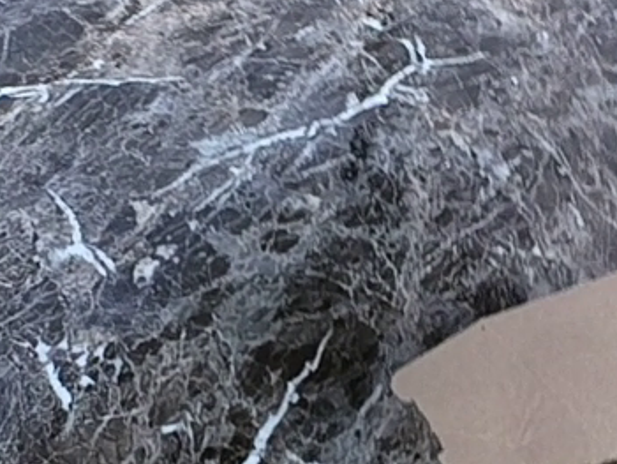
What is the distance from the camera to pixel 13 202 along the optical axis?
32.2 centimetres

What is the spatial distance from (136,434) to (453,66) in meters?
0.29

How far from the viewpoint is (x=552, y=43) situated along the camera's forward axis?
0.39 m

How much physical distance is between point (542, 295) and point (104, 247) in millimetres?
229

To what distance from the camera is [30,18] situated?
1.322ft

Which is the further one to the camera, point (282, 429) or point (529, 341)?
point (282, 429)

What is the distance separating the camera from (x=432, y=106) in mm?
356

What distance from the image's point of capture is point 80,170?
1.088 feet

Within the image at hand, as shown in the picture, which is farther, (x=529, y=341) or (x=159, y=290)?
(x=159, y=290)

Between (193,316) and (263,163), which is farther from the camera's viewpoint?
(263,163)

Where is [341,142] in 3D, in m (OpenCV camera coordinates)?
(0.018, -0.051, 0.341)

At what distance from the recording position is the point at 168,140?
34.1 centimetres

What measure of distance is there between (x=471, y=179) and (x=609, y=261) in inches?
3.54

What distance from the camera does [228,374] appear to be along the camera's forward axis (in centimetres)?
27.4

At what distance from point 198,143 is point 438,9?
197 mm

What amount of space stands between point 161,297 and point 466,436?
6.82 inches

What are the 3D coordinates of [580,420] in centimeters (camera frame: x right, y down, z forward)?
(8.5, 5.6, 16.9)

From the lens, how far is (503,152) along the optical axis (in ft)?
1.12

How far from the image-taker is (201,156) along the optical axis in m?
0.34

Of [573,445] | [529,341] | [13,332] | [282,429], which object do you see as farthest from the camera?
[13,332]

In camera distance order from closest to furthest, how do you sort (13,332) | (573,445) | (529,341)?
(573,445) < (529,341) < (13,332)

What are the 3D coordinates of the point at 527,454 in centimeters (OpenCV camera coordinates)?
(6.5, 6.4, 16.2)

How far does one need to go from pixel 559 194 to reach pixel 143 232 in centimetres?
23.2
